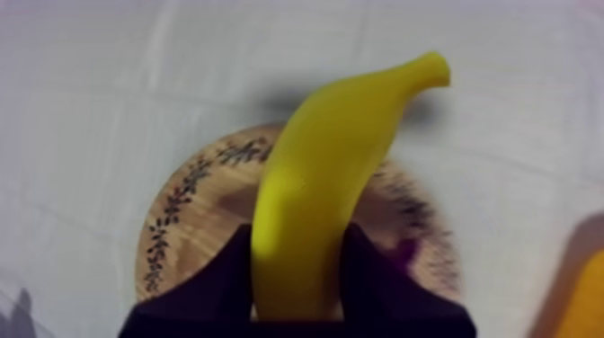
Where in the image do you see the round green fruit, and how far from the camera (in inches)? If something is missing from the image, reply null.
null
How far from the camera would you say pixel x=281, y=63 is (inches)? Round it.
~12 inches
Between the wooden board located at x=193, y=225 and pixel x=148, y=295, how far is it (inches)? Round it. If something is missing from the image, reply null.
~4 inches
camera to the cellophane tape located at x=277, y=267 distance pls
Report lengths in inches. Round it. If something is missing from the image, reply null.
null
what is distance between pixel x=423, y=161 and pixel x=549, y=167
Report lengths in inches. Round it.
~5 inches
